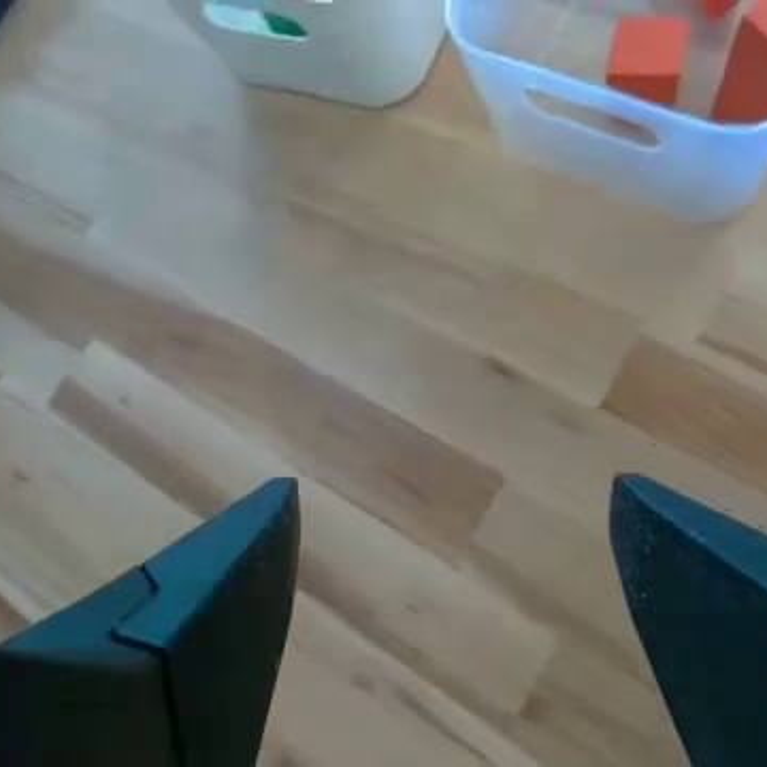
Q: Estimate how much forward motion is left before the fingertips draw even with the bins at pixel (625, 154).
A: 19.8 cm
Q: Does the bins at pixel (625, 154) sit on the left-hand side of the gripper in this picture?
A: nope
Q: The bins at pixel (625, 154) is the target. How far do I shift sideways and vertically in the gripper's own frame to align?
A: right: 8.2 cm, up: 4.5 cm
